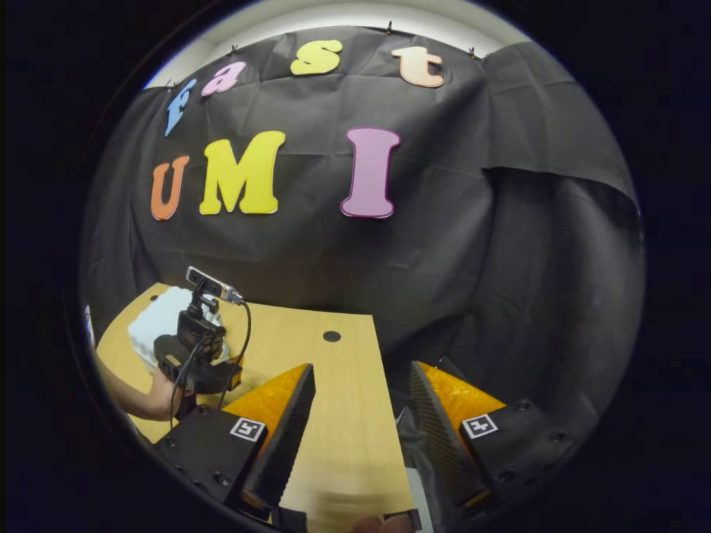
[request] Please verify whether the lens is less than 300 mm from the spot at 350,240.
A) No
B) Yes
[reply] A
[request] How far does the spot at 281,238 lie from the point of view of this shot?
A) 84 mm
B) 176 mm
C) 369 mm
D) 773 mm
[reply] D
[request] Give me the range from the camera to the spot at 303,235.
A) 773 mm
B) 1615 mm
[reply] A
